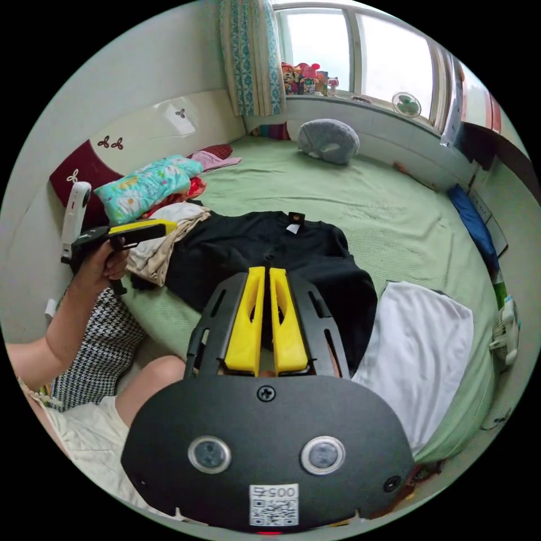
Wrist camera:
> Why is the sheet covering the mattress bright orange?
It isn't orange; it's pale green.
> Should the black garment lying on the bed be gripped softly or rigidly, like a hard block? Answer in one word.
Softly
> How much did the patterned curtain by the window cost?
Can't tell from the photo.
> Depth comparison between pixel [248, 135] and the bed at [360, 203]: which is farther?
pixel [248, 135]
